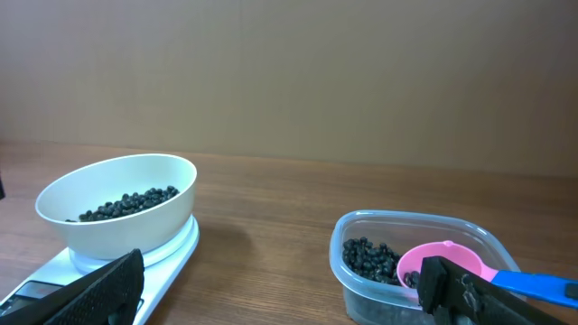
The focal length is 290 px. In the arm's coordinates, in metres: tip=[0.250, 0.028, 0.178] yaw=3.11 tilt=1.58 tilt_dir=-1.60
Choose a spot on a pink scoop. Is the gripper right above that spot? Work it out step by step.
Pink scoop: pixel (448, 249)
Going straight down, the gripper lands: below the picture
Offset right in the picture ≈ 0.157 m
Offset up in the picture ≈ 0.154 m
Picture right, in the arm's axes = (cos(yaw), sin(yaw)) = (cos(3.11), sin(3.11)) = (-1.000, 0.032)
Picture up, in the arm's axes = (-sin(yaw), cos(yaw)) = (-0.032, -1.000)
Move = offset right × picture right + offset up × picture up = 0.157 × (-1.000, 0.032) + 0.154 × (-0.032, -1.000) = (-0.162, -0.149) m
Goal = tip + move = (0.250, 0.028) + (-0.162, -0.149) = (0.088, -0.121) m
Length of the move = √((-0.162)² + (-0.149)²) = 0.220 m
Lined up (within 0.02 m)? 0.220 ≥ 0.02, so no
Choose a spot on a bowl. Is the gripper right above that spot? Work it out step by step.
Bowl: pixel (103, 239)
Going straight down, the gripper lands: below the picture
Offset right in the picture ≈ -0.178 m
Offset up in the picture ≈ 0.150 m
Picture right, in the arm's axes = (cos(yaw), sin(yaw)) = (cos(3.11), sin(3.11)) = (-1.000, 0.032)
Picture up, in the arm's axes = (-sin(yaw), cos(yaw)) = (-0.032, -1.000)
Move = offset right × picture right + offset up × picture up = -0.178 × (-1.000, 0.032) + 0.150 × (-0.032, -1.000) = (0.173, -0.156) m
Goal = tip + move = (0.250, 0.028) + (0.173, -0.156) = (0.423, -0.128) m
Length of the move = √(0.173² + (-0.156)²) = 0.233 m
Lined up (within 0.02 m)? 0.233 ≥ 0.02, so no
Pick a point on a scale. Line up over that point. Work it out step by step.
Scale: pixel (69, 265)
Going straight down, the gripper lands: below the picture
Offset right in the picture ≈ -0.246 m
Offset up in the picture ≈ 0.173 m
Picture right, in the arm's axes = (cos(yaw), sin(yaw)) = (cos(3.11), sin(3.11)) = (-1.000, 0.032)
Picture up, in the arm's axes = (-sin(yaw), cos(yaw)) = (-0.032, -1.000)
Move = offset right × picture right + offset up × picture up = -0.246 × (-1.000, 0.032) + 0.173 × (-0.032, -1.000) = (0.240, -0.181) m
Goal = tip + move = (0.250, 0.028) + (0.240, -0.181) = (0.490, -0.153) m
Length of the move = √(0.240² + (-0.181)²) = 0.301 m
Lined up before moving (within 0.02 m)? 0.301 ≥ 0.02, so no
